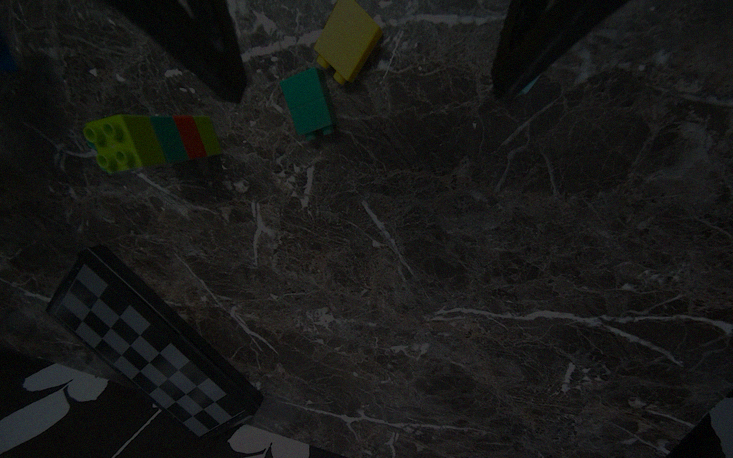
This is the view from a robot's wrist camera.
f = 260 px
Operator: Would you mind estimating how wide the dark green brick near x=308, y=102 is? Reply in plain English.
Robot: Best guess: 0.034 m.
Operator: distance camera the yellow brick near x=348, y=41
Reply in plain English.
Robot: 0.179 m from the camera.
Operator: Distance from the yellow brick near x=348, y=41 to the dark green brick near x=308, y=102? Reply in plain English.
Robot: Best guess: 0.049 m.
